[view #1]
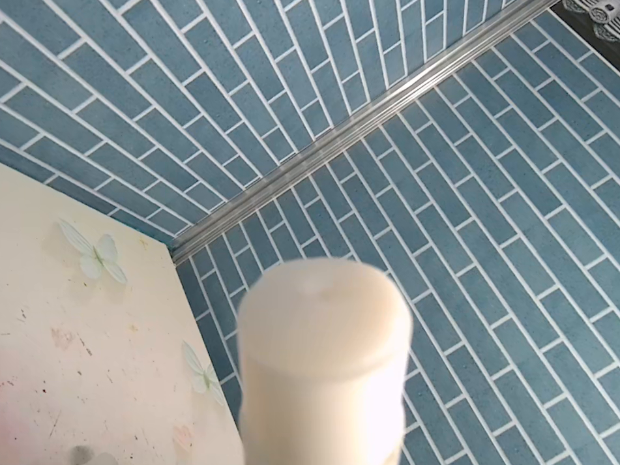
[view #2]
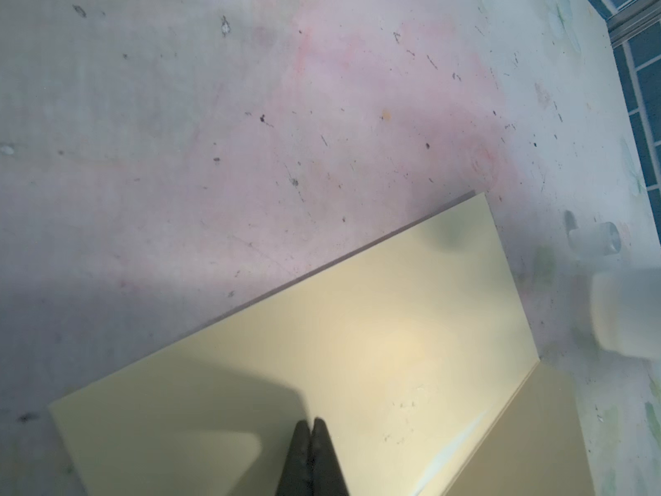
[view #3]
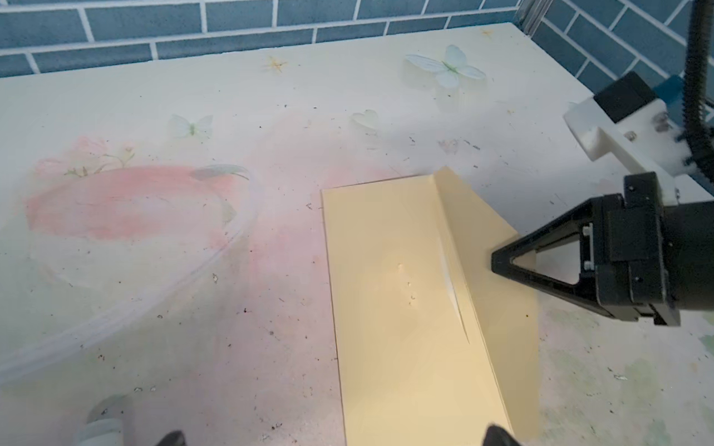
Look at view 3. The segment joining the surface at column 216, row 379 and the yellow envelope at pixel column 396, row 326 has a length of 14 centimeters.
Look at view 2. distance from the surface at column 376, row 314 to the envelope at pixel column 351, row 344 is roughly 2 centimeters
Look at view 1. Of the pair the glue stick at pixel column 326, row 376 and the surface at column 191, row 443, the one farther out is the surface at column 191, row 443.
